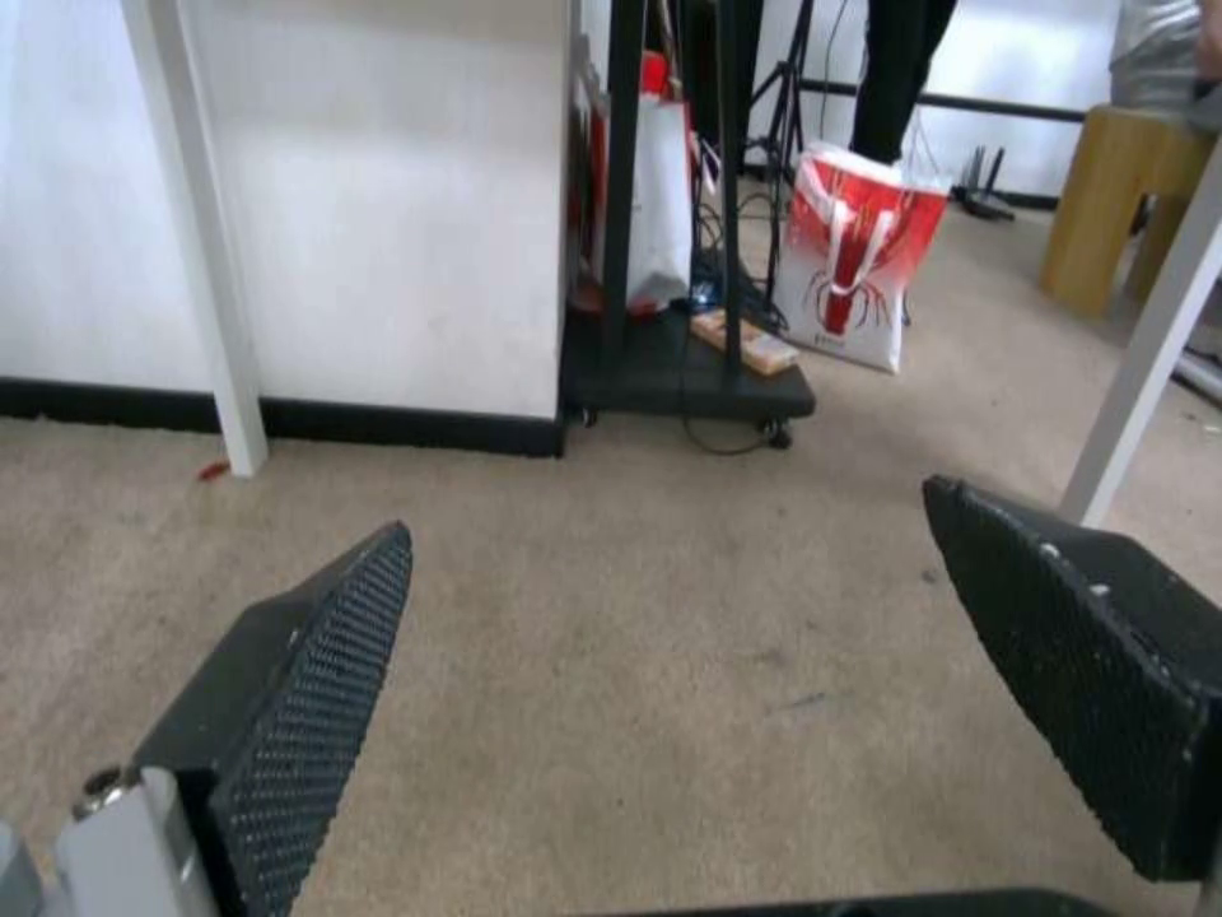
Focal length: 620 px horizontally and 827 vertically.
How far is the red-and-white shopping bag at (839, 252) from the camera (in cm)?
117.1
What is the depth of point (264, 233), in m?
0.789
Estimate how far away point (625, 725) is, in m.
0.598
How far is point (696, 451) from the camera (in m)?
0.982
